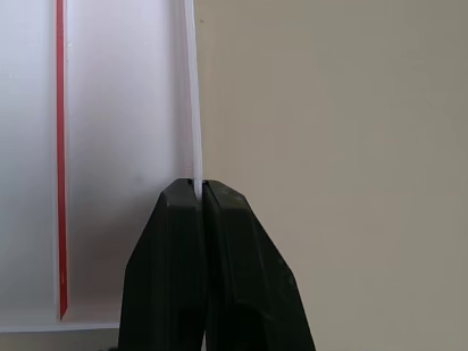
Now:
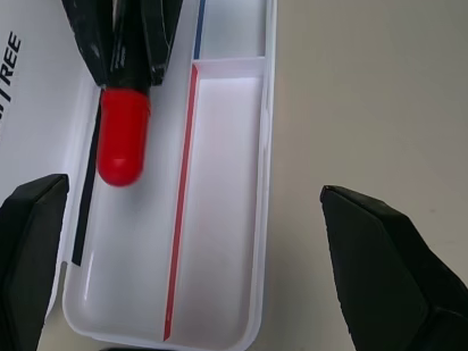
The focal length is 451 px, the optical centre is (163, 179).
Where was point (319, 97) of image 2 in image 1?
[372, 152]
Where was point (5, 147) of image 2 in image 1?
out of view
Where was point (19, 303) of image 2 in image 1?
on the gripper
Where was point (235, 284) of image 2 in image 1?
out of view
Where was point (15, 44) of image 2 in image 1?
out of view
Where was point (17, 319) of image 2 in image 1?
on the gripper
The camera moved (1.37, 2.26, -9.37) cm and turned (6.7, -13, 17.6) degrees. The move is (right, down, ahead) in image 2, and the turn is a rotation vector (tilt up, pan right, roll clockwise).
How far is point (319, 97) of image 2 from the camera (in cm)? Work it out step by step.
Match in image 1: (372, 152)
Lens distortion: small
Corrected for the turn = (372, 152) rotated by (-6.7, 13, -17.6) degrees = (496, 117)
Disparity in x = 496 − 319 = 177 px
Pixels from centre = 496 − 163 = 333 px
Depth = (focal length × move right − pixels from centre × move ahead) / disparity = (451 × 1.37 − 333 × (-9.37)) / 177 = (617.87 − (-3120.21)) / 177 = 3738.08 / 177 = 21.1 cm
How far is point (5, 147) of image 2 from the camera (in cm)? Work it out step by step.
Match in image 1: out of view, so can't triangulate
Depth ≈ 19.1 cm
